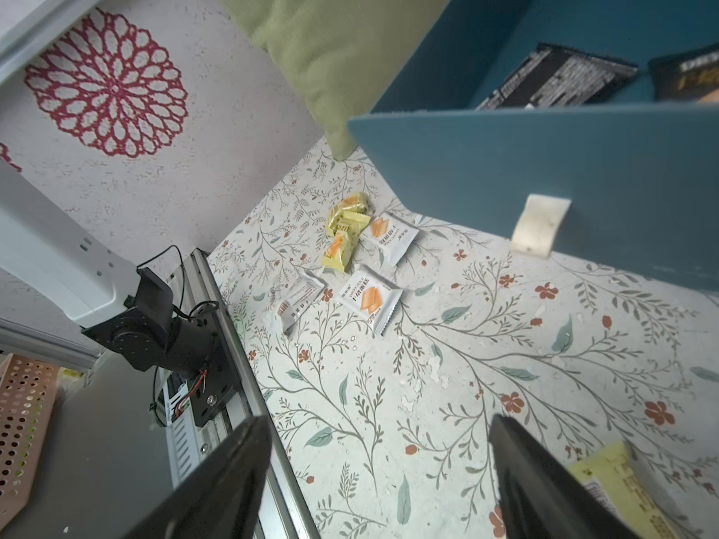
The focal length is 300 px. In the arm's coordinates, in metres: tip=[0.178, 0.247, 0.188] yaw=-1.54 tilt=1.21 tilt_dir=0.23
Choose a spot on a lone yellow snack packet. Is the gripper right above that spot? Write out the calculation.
Lone yellow snack packet: pixel (623, 490)
Where the gripper would land: (500, 492)
Offset right in the picture ≈ 0.074 m
Offset up in the picture ≈ -0.002 m
Picture right, in the arm's axes = (cos(yaw), sin(yaw)) = (cos(-1.54), sin(-1.54)) = (0.031, -1.000)
Picture up, in the arm's axes = (-sin(yaw), cos(yaw)) = (1.000, 0.031)
Move = offset right × picture right + offset up × picture up = 0.074 × (0.031, -1.000) + (-0.002) × (1.000, 0.031) = (0.000, -0.074) m
Goal = tip + move = (0.178, 0.247) + (0.000, -0.074) = (0.178, 0.173) m
Distance to move = √(0.000² + (-0.074)²) = 0.074 m
Lined up (within 0.02 m)? 0.074 ≥ 0.02, so no
